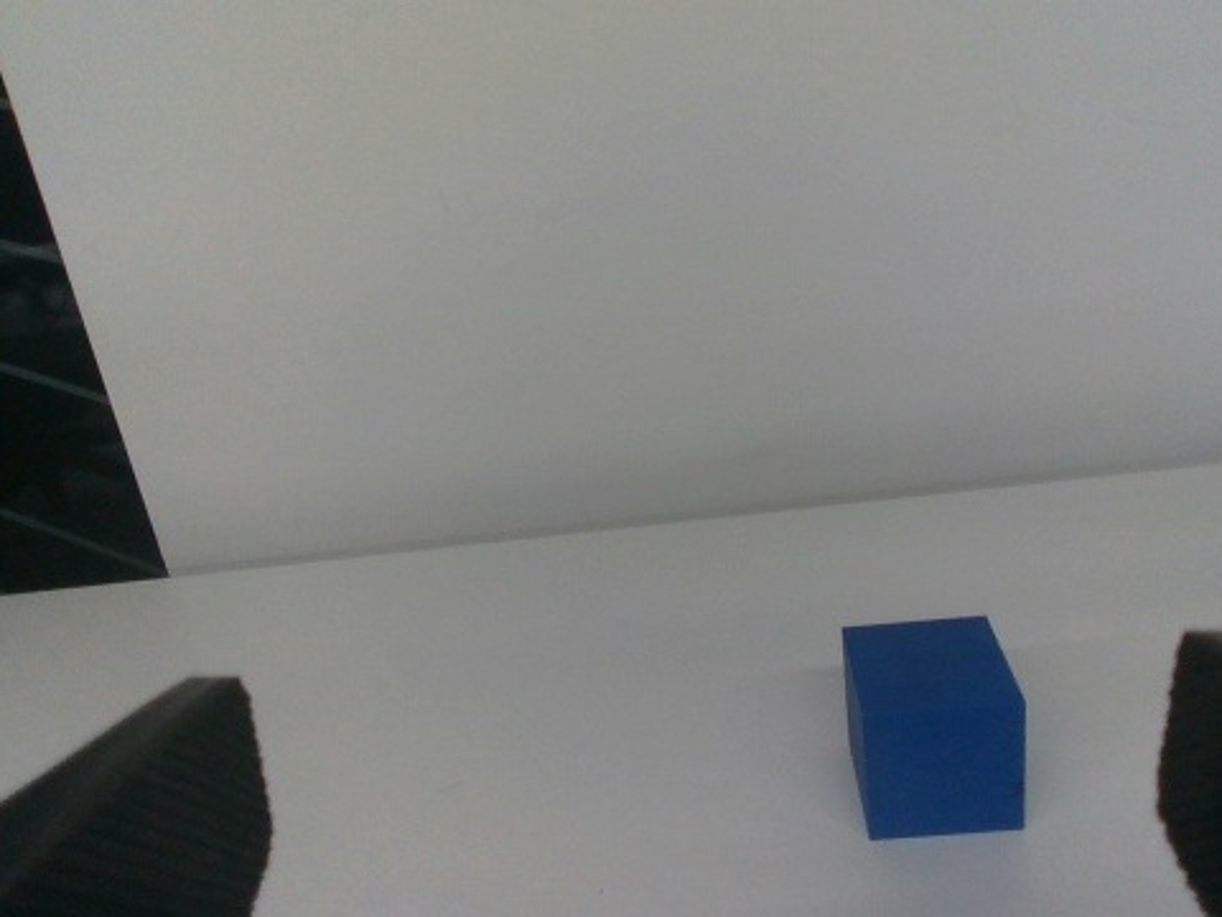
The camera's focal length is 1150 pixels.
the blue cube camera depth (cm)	35.3
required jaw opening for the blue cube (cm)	5.2
